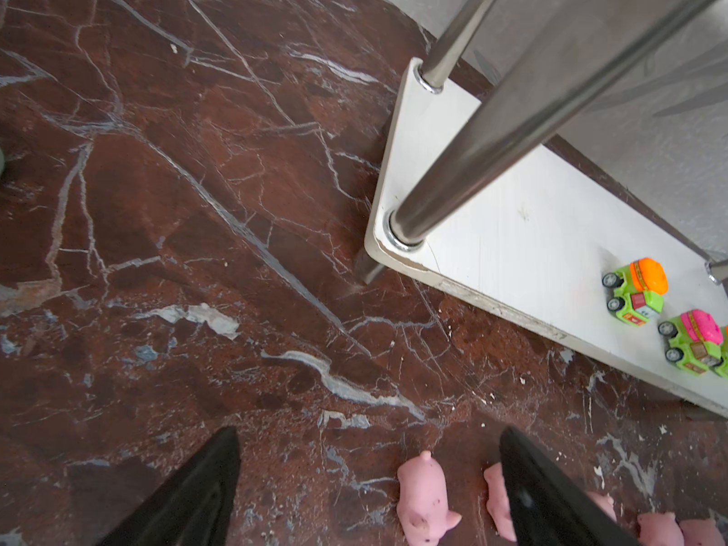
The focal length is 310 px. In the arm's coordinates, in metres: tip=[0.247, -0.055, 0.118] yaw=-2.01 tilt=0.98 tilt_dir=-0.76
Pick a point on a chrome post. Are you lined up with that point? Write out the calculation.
Chrome post: at (597, 37)
Going straight down, the gripper lands at: (288, 439)
Offset right in the picture ≈ 0.038 m
Offset up in the picture ≈ 0.103 m
Picture right, in the arm's axes = (cos(yaw), sin(yaw)) = (cos(-2.01), sin(-2.01)) = (-0.425, -0.905)
Picture up, in the arm's axes = (-sin(yaw), cos(yaw)) = (0.905, -0.425)
Move = offset right × picture right + offset up × picture up = 0.038 × (-0.425, -0.905) + 0.103 × (0.905, -0.425) = (0.077, -0.078) m
Goal = tip + move = (0.247, -0.055) + (0.077, -0.078) = (0.324, -0.133) m
Distance to move = √(0.077² + (-0.078)²) = 0.110 m
Lined up (within 0.02 m)? 0.110 ≥ 0.02, so no
